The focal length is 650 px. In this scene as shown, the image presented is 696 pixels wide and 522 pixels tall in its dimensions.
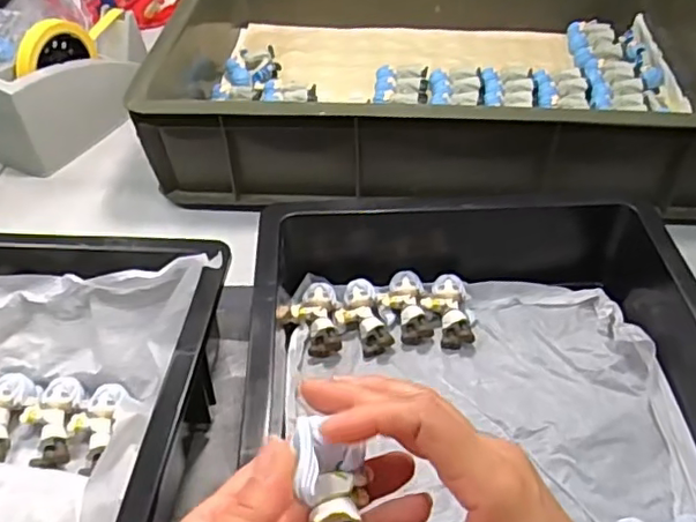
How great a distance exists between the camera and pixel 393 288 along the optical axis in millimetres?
539

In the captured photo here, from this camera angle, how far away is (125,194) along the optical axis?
67.6 cm

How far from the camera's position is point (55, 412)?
459 mm

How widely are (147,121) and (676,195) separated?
493mm

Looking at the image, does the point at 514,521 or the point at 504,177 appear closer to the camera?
the point at 514,521

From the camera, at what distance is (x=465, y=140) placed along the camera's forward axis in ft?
2.04

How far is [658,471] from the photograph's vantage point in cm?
44.1

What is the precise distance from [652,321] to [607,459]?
0.12 m

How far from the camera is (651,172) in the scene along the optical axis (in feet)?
1.97

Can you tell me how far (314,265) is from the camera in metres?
0.57

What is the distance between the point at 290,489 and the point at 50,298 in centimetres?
30.6

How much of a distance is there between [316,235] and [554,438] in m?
0.26

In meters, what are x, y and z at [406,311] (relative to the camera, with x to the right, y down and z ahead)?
(0.048, 0.040, 0.525)

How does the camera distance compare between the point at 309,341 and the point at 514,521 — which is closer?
the point at 514,521

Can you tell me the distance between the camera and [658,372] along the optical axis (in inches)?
18.47

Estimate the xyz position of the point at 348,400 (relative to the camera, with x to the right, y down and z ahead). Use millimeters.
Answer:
(0, 59, 279)

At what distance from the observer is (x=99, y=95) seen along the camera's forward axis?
697 mm

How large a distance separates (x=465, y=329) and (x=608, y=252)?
5.66 inches

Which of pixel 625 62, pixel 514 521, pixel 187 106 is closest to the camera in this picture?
pixel 514 521

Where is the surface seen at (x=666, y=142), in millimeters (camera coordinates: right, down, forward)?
(287, -107, 573)

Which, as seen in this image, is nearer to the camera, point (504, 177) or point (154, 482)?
point (154, 482)

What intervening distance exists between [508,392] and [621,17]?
1.907ft

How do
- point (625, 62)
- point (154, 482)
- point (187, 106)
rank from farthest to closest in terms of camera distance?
1. point (625, 62)
2. point (187, 106)
3. point (154, 482)
